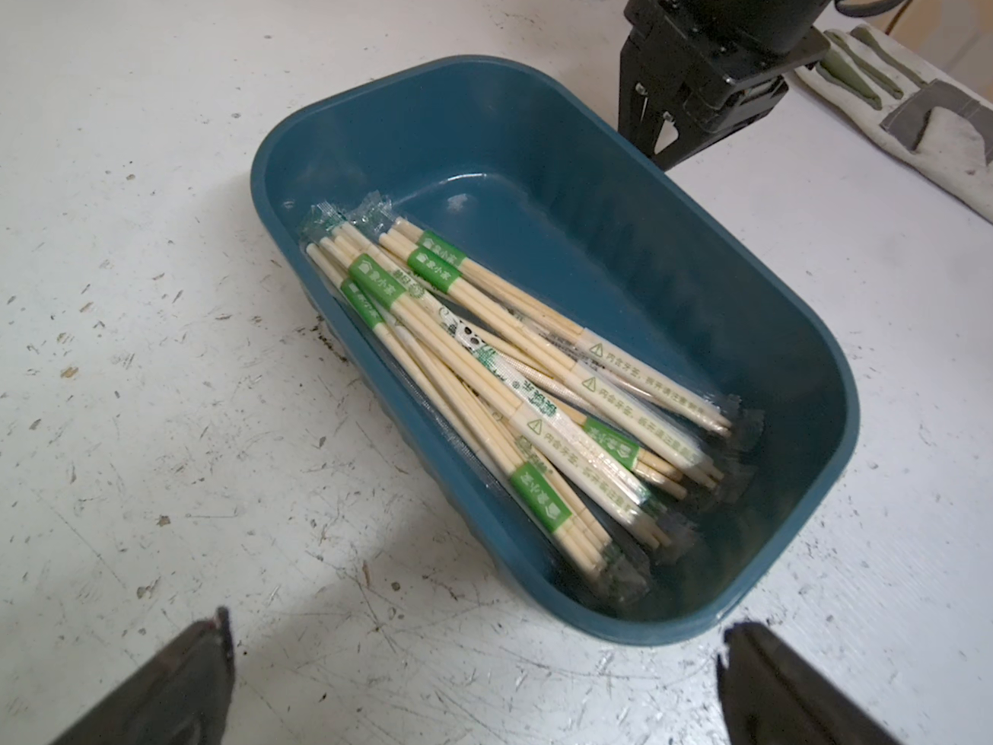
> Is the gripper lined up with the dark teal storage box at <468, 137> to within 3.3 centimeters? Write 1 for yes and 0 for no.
0
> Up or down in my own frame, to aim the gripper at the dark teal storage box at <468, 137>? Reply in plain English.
In the gripper's own frame, pointing straight at the dark teal storage box at <468, 137> requires the gripper to move up.
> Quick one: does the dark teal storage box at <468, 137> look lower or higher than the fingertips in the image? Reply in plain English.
In the image, the dark teal storage box at <468, 137> appears higher than the fingertips.
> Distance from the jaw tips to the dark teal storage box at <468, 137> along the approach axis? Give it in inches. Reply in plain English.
The along-axis distance from the fingertips to the dark teal storage box at <468, 137> works out to 10.8 inches.
